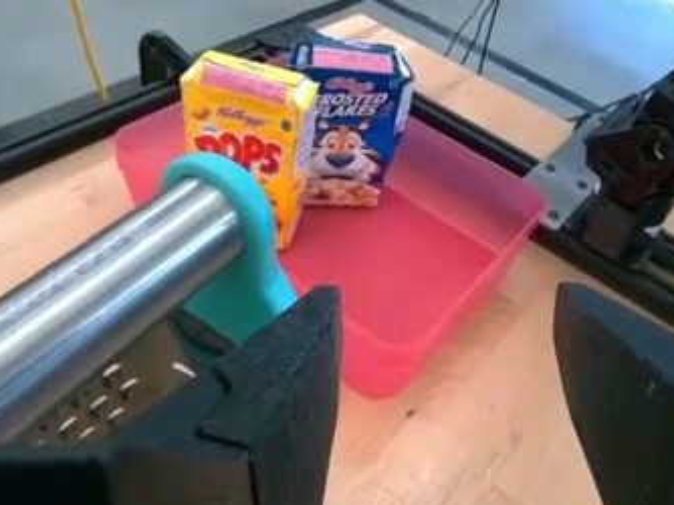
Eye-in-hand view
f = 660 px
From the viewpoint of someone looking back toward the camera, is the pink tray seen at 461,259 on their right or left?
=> Left.
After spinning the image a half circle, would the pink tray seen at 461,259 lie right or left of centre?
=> Left.
